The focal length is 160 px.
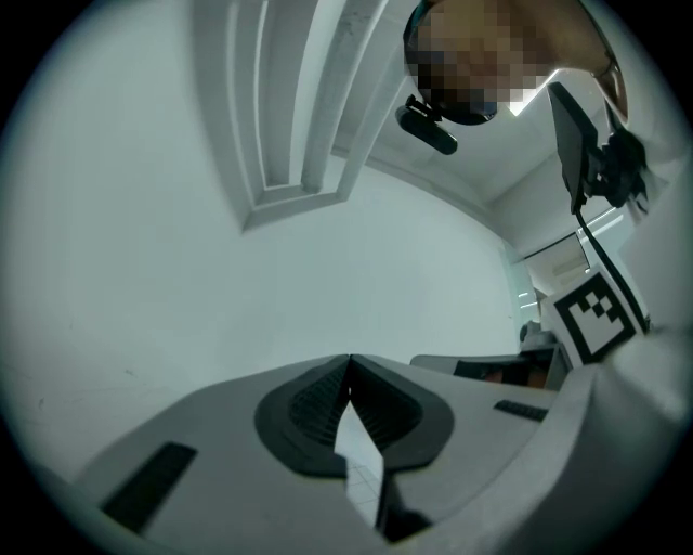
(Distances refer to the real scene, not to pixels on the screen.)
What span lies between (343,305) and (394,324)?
28.4 cm

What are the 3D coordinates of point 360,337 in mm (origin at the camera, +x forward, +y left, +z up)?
(728, -58, -283)

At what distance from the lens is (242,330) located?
0.59 meters

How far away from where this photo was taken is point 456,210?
4.671 feet

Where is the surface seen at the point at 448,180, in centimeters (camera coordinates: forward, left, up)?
(194.2, -146.6, 139.4)

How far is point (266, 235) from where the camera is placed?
0.77 metres

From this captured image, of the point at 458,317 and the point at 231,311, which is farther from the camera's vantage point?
the point at 458,317

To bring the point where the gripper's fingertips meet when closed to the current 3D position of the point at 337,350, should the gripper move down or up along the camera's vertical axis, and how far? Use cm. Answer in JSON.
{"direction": "down", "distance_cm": 27.3}

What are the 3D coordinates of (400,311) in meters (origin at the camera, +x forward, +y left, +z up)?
(0.833, -0.279, -0.186)

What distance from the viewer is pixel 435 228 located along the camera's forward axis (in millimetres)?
1181

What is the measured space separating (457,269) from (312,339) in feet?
3.67

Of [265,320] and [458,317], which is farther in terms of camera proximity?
[458,317]

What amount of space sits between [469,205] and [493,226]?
483 millimetres

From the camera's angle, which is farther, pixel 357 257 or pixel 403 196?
pixel 403 196

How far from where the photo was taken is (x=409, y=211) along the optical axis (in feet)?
3.77

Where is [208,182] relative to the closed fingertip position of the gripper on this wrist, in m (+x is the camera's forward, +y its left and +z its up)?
(0.291, 0.470, 0.367)

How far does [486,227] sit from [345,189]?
1834 millimetres

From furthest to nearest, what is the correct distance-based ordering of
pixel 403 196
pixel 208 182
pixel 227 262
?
pixel 403 196
pixel 227 262
pixel 208 182

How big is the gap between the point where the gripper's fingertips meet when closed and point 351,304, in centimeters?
66.7

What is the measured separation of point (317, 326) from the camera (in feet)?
2.27

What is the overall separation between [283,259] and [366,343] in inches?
21.99

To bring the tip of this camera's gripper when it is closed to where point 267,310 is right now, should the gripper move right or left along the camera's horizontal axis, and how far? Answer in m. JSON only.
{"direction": "left", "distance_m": 0.349}

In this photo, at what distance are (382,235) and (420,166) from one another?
1628 millimetres

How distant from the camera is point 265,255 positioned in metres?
0.73

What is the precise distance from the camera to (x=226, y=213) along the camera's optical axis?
0.57 meters

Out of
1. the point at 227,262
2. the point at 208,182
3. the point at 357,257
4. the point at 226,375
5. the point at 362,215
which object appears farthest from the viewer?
the point at 362,215

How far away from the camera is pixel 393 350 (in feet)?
2.46
